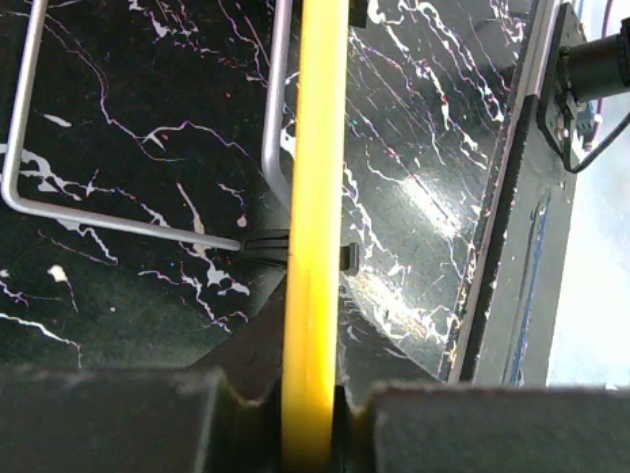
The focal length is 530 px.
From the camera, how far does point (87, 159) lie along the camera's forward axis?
0.698 feet

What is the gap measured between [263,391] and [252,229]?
19.4cm

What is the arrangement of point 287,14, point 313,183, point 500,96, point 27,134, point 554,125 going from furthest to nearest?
point 554,125, point 500,96, point 287,14, point 27,134, point 313,183

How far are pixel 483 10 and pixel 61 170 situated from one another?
40.9cm

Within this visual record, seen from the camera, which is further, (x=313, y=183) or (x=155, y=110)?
(x=155, y=110)

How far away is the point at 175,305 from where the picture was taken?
23.6cm

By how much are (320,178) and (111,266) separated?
0.175m

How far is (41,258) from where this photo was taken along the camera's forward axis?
19.9cm

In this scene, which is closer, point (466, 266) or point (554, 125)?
point (466, 266)

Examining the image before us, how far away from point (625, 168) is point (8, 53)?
0.780 m

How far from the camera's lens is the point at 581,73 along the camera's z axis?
0.552 meters

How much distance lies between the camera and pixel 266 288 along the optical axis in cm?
27.4

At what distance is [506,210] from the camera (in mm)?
468

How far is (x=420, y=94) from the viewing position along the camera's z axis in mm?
388

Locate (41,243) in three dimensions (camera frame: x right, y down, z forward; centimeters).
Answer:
(-10.3, 0.2, 19.9)

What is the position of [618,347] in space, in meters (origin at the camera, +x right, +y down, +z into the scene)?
(0.377, 0.138, 0.652)

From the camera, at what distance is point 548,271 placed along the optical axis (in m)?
0.516

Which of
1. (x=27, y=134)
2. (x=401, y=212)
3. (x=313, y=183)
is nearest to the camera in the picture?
(x=313, y=183)

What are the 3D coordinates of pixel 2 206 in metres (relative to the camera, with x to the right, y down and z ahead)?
(-0.113, -0.011, 0.190)

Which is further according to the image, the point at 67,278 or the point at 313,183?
the point at 67,278

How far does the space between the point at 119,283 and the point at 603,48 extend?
21.26 inches

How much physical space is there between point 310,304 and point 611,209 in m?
0.728

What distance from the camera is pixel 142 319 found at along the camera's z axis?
22.5cm
